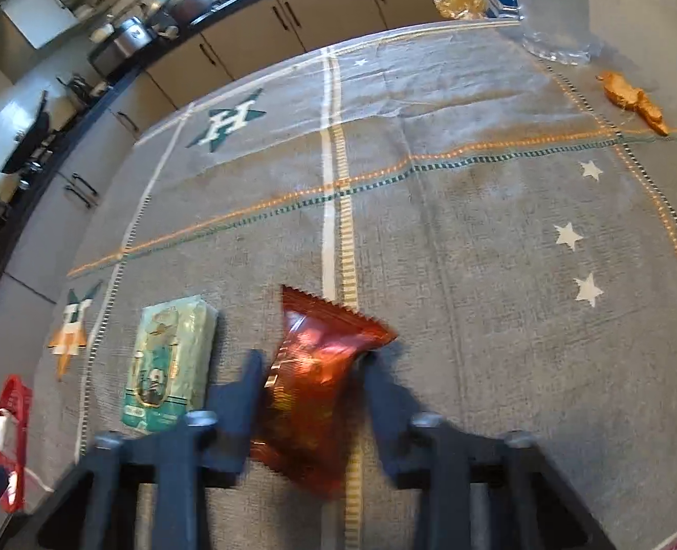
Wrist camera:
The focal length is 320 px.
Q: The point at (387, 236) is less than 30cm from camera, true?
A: yes
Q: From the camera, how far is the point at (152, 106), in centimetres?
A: 112.8
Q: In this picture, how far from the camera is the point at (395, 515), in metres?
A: 0.094
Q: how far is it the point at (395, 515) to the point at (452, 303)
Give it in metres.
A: 0.093
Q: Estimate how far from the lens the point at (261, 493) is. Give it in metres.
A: 0.113
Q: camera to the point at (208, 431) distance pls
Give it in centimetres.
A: 6.9
